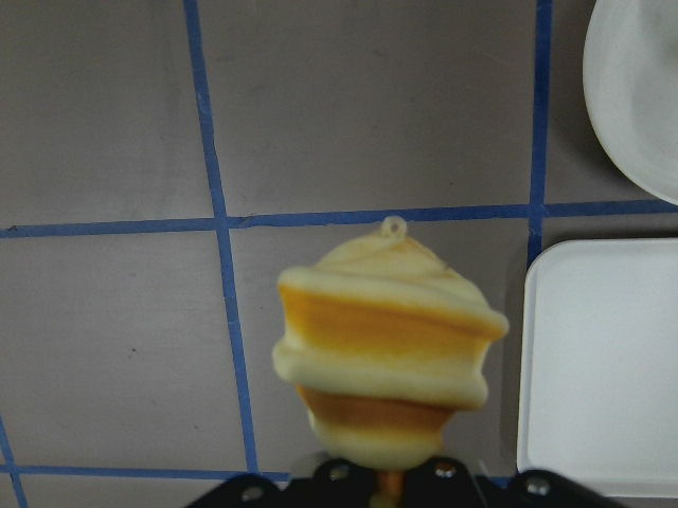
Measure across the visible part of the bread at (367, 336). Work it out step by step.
Real size: about 5.0 cm
Edges: (303, 267), (447, 422)
Size in pixels = sqrt((447 - 303)^2 + (422 - 267)^2) = 212 px
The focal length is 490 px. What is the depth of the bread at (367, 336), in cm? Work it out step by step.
Distance from the camera = focal length * real size / size in pixels = 490 * 5.0 / 212 = 11.6 cm
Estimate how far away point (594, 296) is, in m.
0.372
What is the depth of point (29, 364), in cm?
44.5
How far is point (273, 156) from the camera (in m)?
0.368
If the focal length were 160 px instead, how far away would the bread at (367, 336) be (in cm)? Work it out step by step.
Distance from the camera = focal length * real size / size in pixels = 160 * 5.0 / 212 = 3.8 cm
